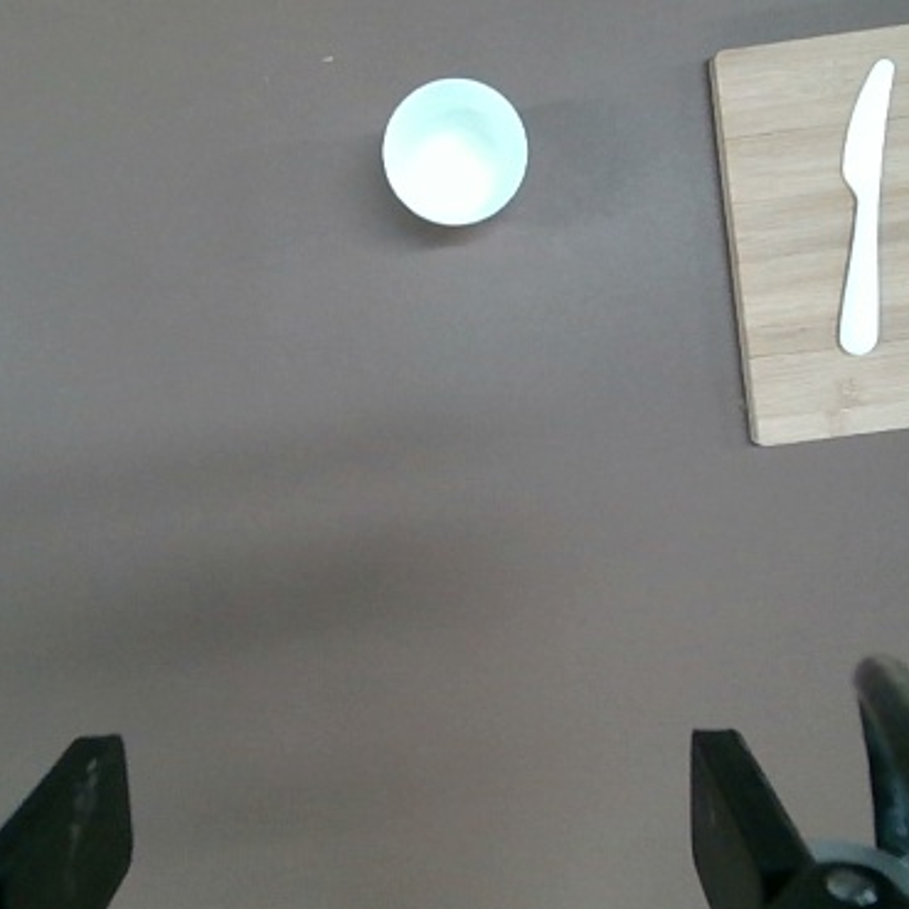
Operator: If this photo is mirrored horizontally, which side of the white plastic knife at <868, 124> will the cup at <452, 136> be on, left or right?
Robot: right
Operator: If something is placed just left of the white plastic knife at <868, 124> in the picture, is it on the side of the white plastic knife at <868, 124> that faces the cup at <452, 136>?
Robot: yes
